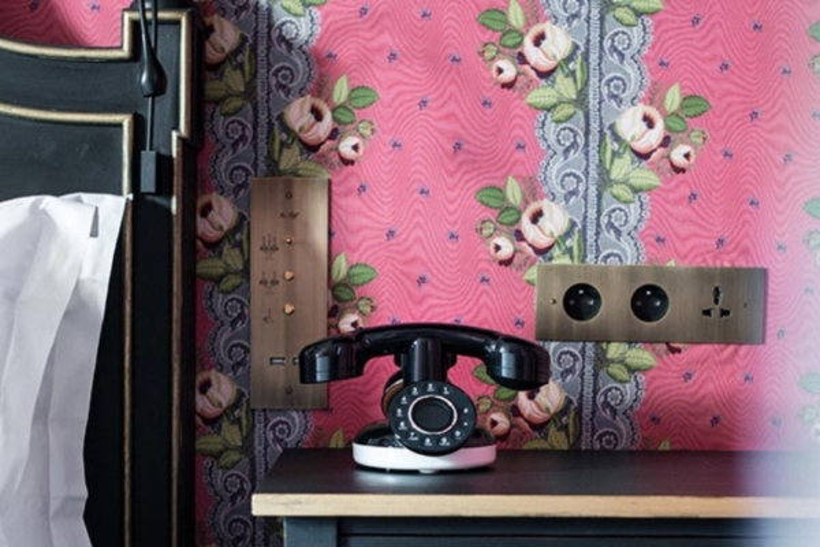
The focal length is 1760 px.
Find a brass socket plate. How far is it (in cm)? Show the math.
Pixel: (681, 319)
Endpoints: (536, 302), (763, 305)
Span in pixels = √((763 - 536)² + (305 - 302)²) = 227 px
Real span ≈ 22.7 cm
Distance = focal length · real span / span in pixels = 1760 · 22.7 / 227 = 176.0 cm
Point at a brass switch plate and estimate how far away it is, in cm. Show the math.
Pixel: (286, 287)
Endpoints: (283, 408), (291, 178)
Span in pixels = √((291 - 283)² + (408 - 178)²) = 230 px
Real span ≈ 23.1 cm
Distance = focal length · real span / span in pixels = 1760 · 23.1 / 230 = 176.8 cm
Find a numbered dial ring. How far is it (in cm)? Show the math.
Pixel: (432, 417)
Endpoints: (388, 412), (474, 423)
Span in pixels = √((474 - 388)² + (423 - 412)²) = 87 px
Real span ≈ 7.6 cm
Distance = focal length · real span / span in pixels = 1760 · 7.6 / 87 = 153.7 cm
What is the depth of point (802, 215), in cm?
177.4
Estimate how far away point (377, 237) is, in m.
1.77
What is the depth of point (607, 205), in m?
1.77
